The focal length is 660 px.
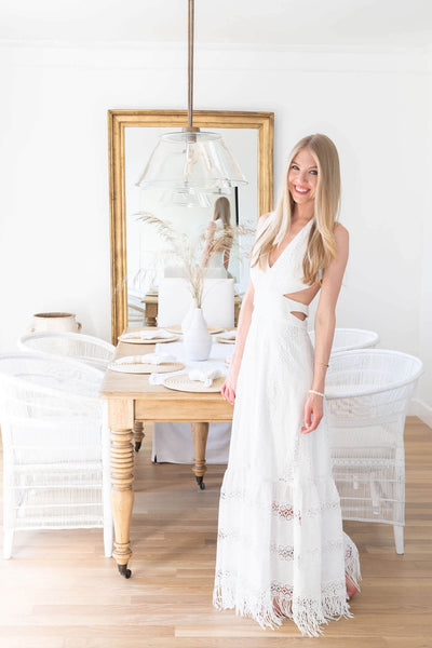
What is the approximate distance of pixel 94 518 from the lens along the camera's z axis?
2.64 metres

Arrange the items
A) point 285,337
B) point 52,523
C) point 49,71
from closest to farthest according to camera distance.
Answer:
point 285,337, point 52,523, point 49,71

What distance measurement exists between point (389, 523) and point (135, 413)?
1.14 meters

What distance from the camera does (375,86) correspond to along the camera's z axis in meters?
4.65

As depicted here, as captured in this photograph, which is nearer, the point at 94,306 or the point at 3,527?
the point at 3,527

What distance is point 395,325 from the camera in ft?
16.1

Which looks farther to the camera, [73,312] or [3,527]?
[73,312]

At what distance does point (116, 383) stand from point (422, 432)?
8.83 feet

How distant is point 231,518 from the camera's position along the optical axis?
2252 millimetres

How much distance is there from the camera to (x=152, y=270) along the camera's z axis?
465 centimetres

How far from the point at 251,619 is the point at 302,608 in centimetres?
21

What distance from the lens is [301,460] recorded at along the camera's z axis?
2.16 meters

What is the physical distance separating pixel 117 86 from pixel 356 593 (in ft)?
11.8

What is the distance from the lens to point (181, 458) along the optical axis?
3.79 metres

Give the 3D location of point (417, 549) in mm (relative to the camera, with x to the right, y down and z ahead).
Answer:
(851, 952, 2787)

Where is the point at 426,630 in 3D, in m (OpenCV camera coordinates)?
(0.71, 1.03, 2.22)

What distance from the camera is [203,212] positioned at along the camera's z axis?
15.4 ft

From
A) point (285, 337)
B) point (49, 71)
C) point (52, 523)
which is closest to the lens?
point (285, 337)

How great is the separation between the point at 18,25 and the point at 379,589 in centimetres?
378

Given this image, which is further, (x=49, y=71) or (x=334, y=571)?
(x=49, y=71)

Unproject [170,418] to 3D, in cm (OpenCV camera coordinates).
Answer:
(-17, 35, 244)

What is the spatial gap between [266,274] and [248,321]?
0.22 meters

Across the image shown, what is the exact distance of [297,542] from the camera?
214 cm
